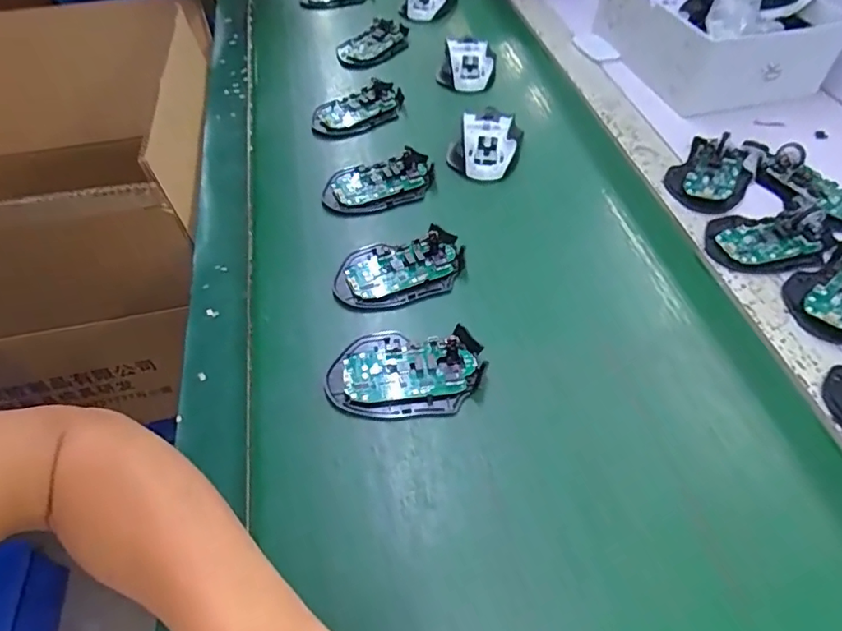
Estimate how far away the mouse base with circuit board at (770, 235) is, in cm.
49.0
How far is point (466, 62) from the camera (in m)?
0.666
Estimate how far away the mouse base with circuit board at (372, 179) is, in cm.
54.9
